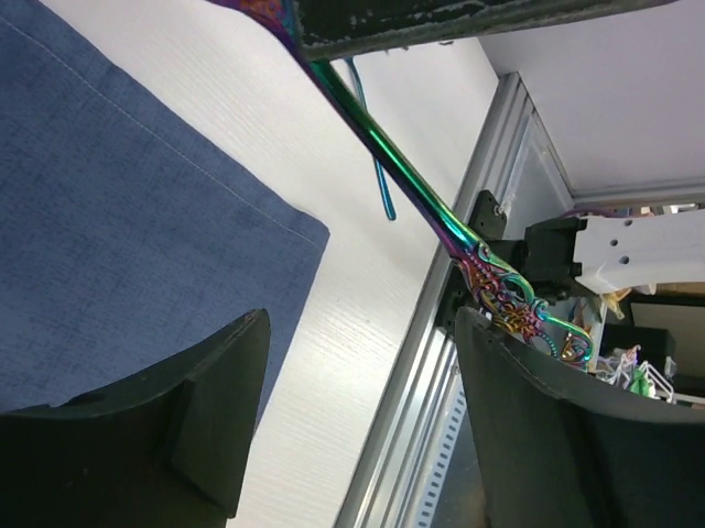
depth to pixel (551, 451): 7.4 cm
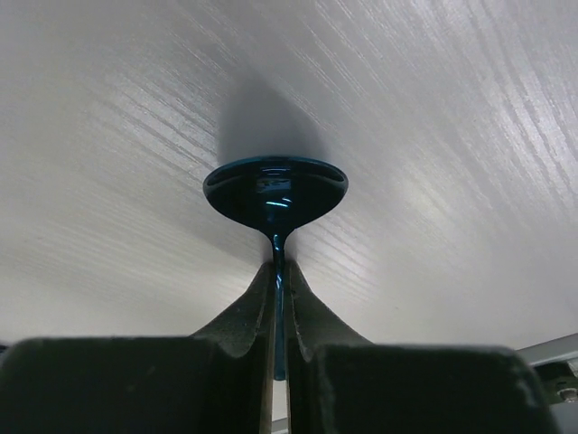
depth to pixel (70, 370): 3.2 cm
